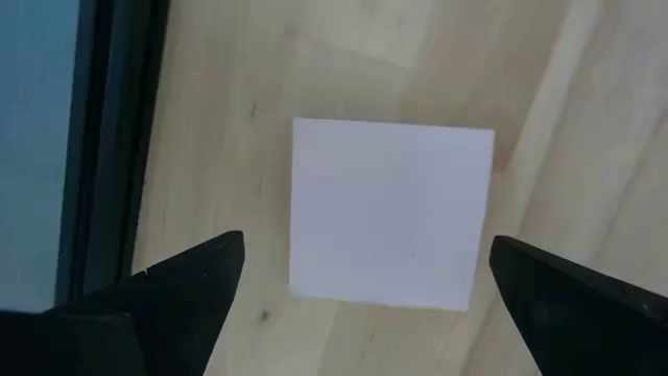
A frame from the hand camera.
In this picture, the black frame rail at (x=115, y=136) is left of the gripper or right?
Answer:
Left.
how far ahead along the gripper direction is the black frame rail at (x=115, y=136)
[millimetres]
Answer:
40 mm.
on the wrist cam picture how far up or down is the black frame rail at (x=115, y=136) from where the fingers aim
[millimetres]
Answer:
Up 30 mm.
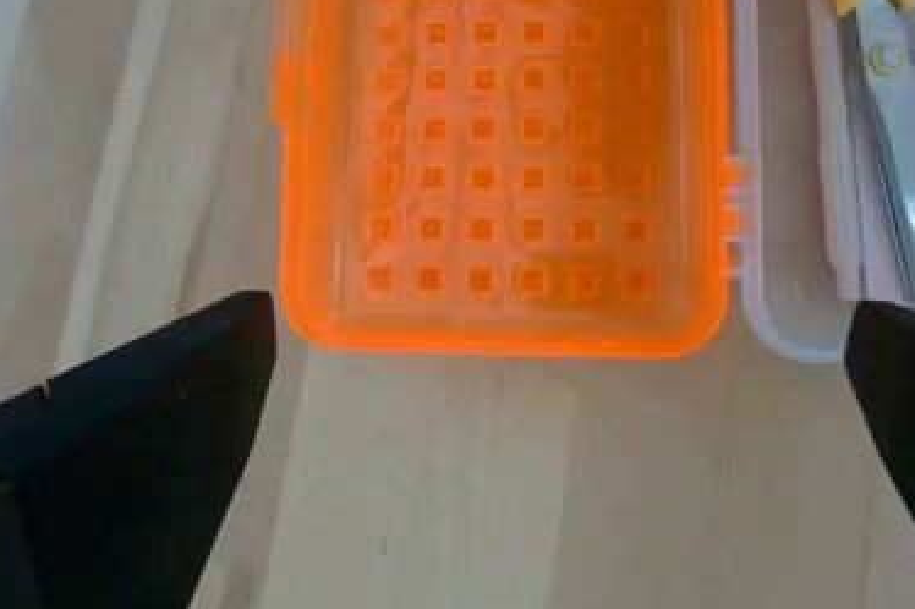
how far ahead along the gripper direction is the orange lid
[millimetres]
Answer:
182 mm.
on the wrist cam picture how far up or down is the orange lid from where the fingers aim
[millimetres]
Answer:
Up 12 mm.
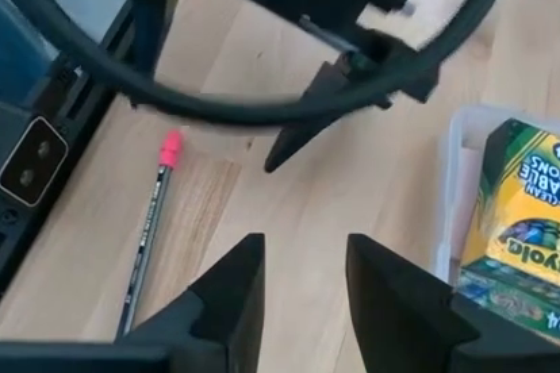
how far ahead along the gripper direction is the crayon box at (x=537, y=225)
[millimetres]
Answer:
126 mm.
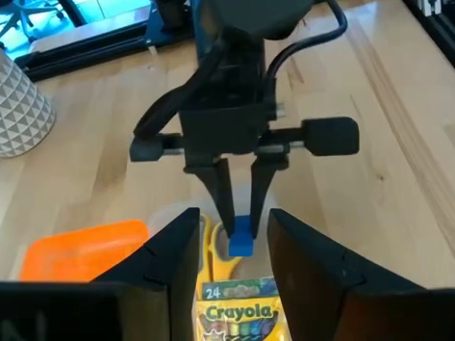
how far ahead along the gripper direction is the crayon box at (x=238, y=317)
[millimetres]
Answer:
92 mm.
